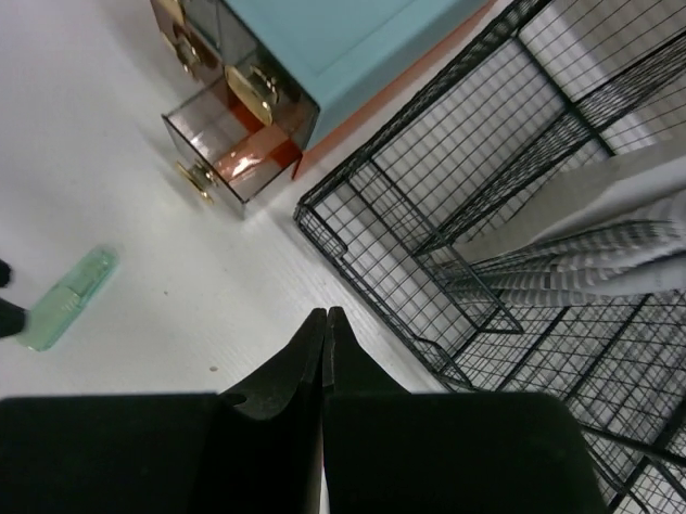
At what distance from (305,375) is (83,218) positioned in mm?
313

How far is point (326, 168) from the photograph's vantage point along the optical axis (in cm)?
37.5

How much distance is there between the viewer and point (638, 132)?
0.451 m

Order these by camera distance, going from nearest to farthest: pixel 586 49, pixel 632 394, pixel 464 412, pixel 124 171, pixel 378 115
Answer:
pixel 464 412, pixel 124 171, pixel 378 115, pixel 632 394, pixel 586 49

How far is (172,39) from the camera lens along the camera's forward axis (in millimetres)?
329

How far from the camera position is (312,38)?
228mm

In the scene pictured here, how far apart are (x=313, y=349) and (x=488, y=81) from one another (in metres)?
0.404

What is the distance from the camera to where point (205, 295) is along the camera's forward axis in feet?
1.120

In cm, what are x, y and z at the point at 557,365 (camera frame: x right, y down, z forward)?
(20.0, 10.2, 39.7)

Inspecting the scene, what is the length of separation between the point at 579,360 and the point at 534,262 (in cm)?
20.3

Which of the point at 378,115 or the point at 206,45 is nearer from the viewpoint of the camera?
the point at 206,45

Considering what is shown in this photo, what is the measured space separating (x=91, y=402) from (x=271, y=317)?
0.322 m

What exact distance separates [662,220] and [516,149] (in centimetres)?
26.5

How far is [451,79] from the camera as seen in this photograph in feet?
1.248

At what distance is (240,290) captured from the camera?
34.8 cm

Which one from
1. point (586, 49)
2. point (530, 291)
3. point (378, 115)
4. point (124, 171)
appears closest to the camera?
point (530, 291)

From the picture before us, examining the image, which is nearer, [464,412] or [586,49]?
[464,412]

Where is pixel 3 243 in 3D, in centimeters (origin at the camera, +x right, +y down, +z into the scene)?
(-25.1, -1.0, 31.4)

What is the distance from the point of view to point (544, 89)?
1.426ft

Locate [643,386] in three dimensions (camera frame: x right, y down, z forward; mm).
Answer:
(295, 127, 414)

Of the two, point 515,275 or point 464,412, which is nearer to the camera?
point 464,412

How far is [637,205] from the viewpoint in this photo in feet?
0.613

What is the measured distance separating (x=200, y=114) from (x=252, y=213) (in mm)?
90
